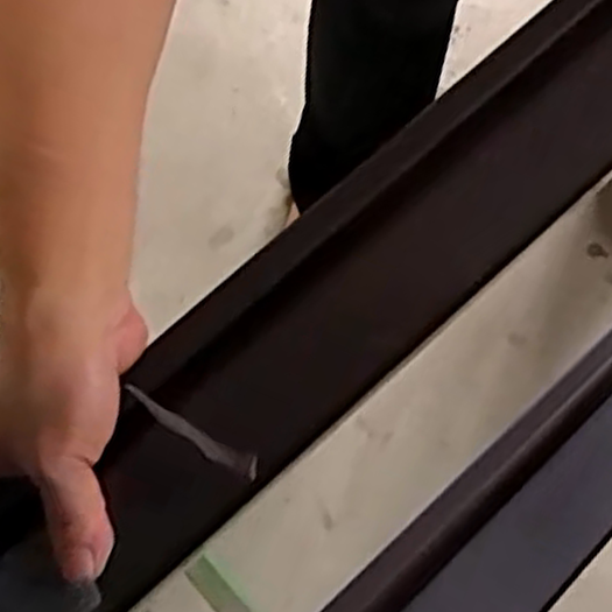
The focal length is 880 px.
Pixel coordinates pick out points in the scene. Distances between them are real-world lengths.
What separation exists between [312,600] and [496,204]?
774 millimetres

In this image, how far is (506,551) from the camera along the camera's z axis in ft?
1.761

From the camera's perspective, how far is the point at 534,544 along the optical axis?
1.764 feet

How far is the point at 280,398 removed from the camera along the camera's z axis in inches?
17.42

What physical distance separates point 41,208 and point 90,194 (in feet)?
0.066

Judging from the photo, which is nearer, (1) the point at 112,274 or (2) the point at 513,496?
(1) the point at 112,274

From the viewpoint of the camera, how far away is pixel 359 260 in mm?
459

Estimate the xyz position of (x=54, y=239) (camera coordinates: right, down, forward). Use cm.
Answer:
(-10.5, -2.8, 38.5)

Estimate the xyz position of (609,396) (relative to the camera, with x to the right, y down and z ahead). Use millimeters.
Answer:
(207, 62, 587)

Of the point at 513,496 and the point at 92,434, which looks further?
the point at 513,496

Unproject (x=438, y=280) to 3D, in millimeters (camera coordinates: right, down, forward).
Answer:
(69, -13, 448)

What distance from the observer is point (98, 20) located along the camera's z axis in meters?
0.341

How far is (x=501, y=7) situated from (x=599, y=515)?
3.277 ft

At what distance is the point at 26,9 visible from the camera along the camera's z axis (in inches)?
13.13

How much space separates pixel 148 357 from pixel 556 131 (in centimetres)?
24.3

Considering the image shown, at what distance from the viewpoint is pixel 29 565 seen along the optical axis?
1.409ft

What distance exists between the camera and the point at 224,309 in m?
0.461

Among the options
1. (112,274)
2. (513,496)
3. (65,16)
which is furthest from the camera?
(513,496)

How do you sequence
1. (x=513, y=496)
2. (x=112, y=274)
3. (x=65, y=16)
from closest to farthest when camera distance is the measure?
(x=65, y=16)
(x=112, y=274)
(x=513, y=496)

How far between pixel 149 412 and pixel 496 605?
23.5cm

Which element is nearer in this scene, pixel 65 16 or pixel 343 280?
pixel 65 16

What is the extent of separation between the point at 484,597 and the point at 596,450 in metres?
0.123

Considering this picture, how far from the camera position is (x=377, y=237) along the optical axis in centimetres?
46.1
